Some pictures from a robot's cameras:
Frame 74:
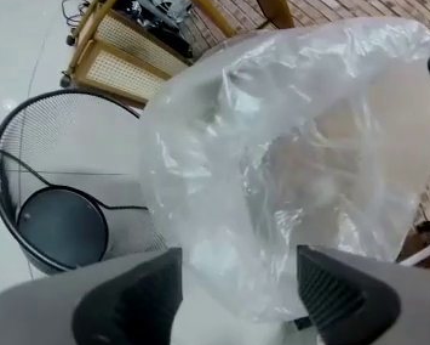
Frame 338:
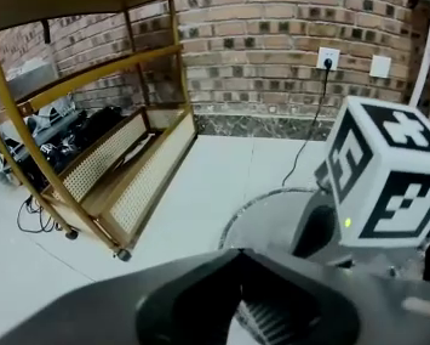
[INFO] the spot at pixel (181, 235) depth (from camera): 0.537 metres
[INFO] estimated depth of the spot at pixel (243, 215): 0.270 metres
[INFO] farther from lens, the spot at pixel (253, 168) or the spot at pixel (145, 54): the spot at pixel (253, 168)
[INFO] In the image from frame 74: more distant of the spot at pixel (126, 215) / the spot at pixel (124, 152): the spot at pixel (124, 152)
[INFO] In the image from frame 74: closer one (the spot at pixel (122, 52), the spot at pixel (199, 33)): the spot at pixel (122, 52)
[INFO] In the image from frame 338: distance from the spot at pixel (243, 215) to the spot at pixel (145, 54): 0.514 metres
